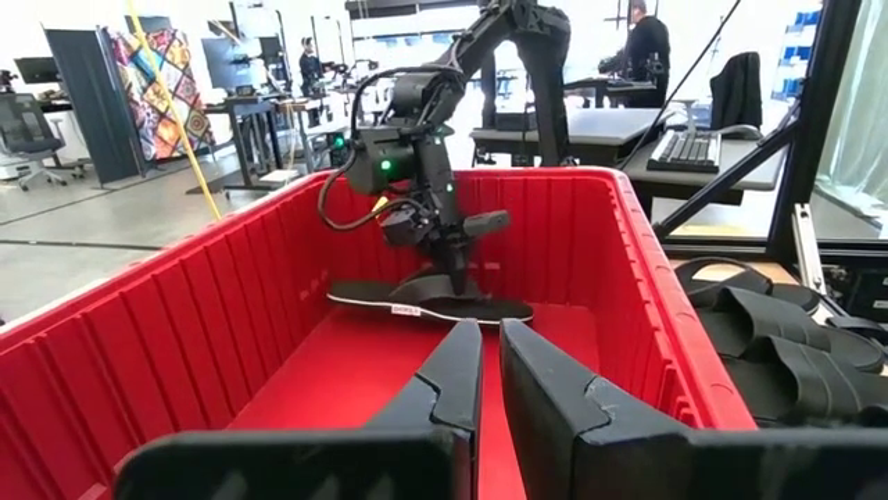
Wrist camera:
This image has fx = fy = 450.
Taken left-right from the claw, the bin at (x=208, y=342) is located 24.6 cm to the left.
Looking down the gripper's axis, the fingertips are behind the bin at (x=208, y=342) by 28.5 cm.
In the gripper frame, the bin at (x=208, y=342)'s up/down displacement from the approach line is 17.5 cm down.
